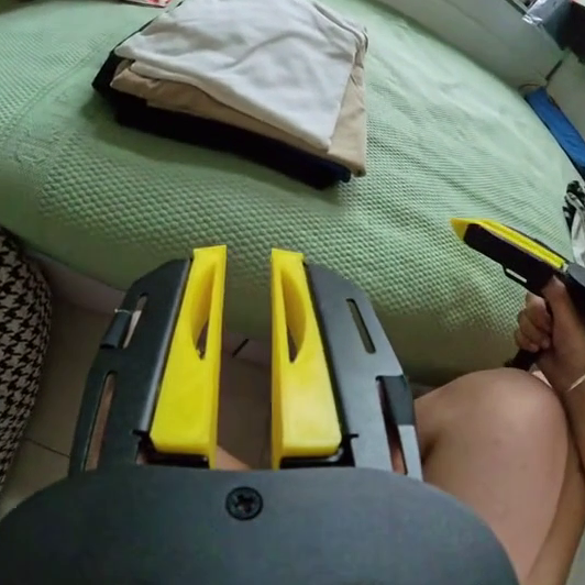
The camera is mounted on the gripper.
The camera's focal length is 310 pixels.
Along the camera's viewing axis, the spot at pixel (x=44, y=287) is 16.8 inches out.
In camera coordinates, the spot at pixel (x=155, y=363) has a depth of 2.9 inches.
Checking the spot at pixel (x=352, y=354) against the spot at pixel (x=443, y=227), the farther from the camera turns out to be the spot at pixel (x=443, y=227).
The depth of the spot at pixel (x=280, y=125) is 10.9 inches.
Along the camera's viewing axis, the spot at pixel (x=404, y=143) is 16.1 inches out.
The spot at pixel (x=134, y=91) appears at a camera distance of 9.1 inches.
